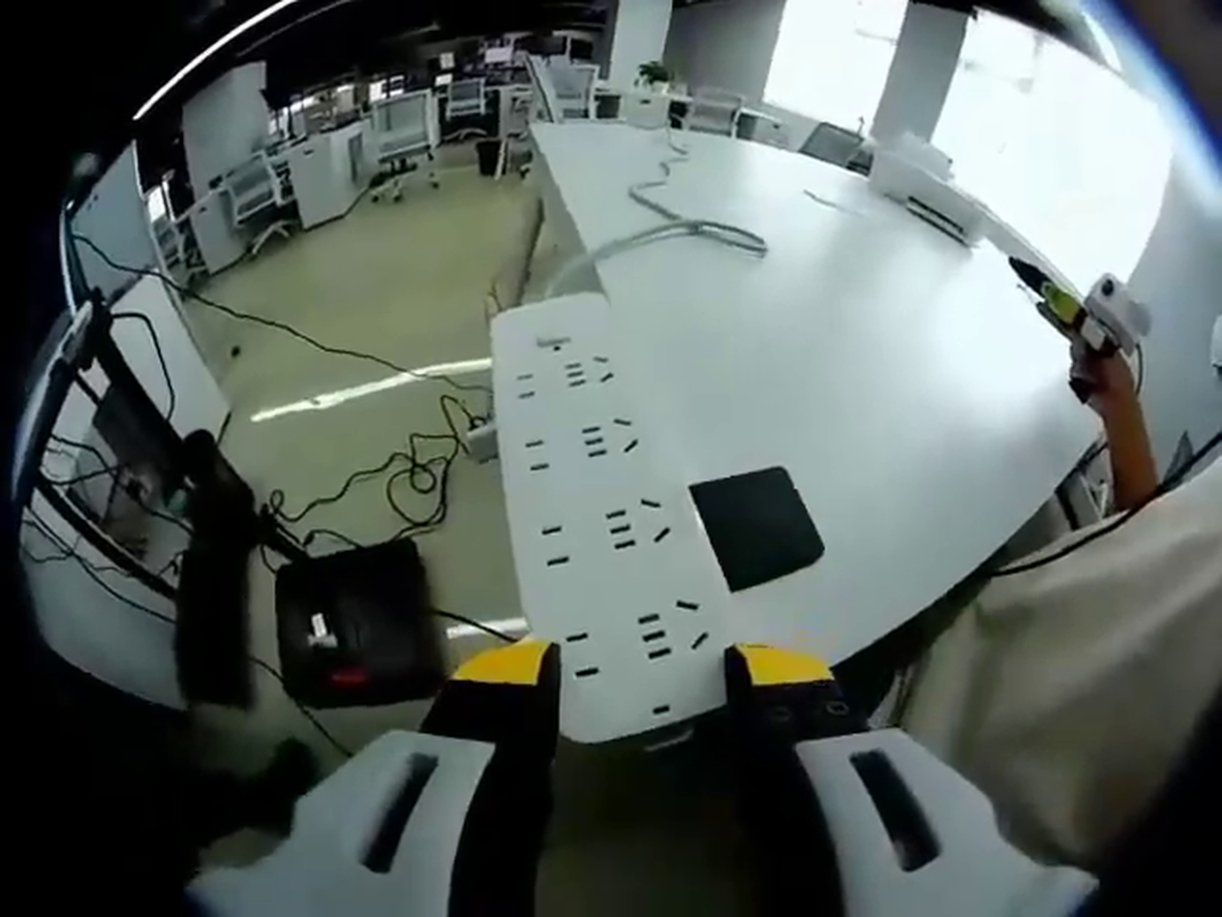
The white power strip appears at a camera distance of 14.9 centimeters.
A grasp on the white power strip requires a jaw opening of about 7.1 centimeters.
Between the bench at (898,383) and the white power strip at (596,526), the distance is 24.8 centimeters.
